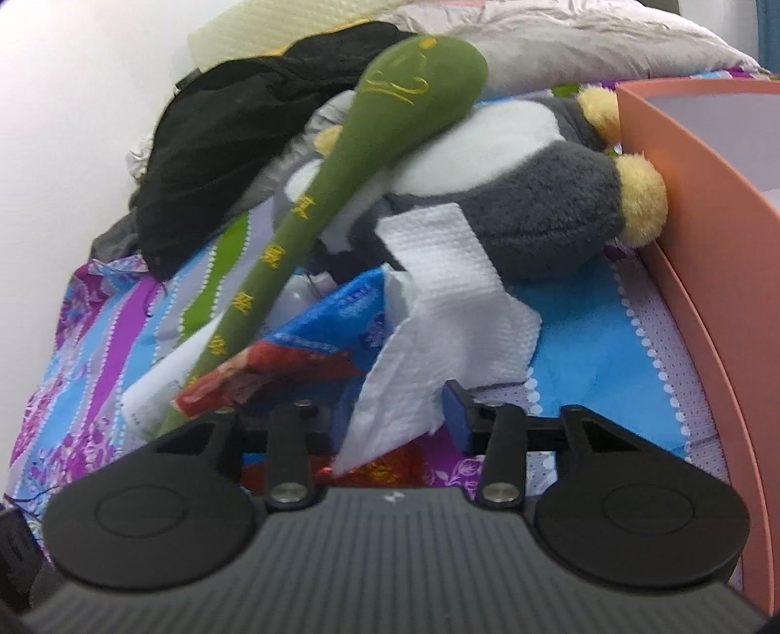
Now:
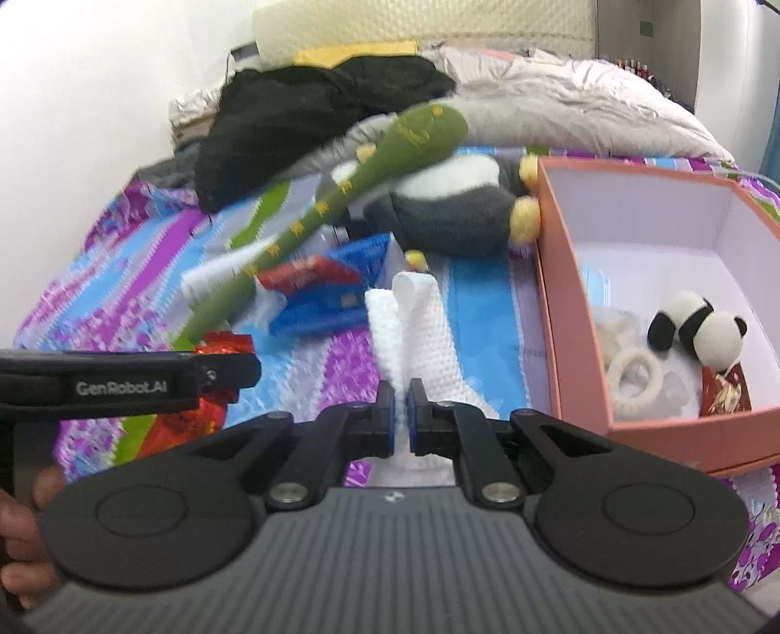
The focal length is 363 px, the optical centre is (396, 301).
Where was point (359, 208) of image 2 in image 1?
[339, 235]
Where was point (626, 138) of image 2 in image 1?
[661, 55]
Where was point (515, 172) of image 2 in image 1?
[578, 117]
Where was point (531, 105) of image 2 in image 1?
[538, 34]
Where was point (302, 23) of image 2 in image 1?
[241, 33]
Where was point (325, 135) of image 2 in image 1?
[278, 138]
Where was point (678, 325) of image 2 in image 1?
out of view
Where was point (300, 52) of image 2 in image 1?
hidden
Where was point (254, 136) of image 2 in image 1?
[186, 166]
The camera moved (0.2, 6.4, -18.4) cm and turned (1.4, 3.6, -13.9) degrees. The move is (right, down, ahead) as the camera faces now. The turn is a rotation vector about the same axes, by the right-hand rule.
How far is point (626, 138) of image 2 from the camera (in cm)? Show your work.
In image 1: (661, 55)
Lens distortion: too large to triangulate
Depth ≈ 56.1 cm
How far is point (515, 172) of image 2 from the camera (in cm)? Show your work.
In image 1: (578, 117)
Lens distortion: too large to triangulate
Depth ≈ 41.6 cm
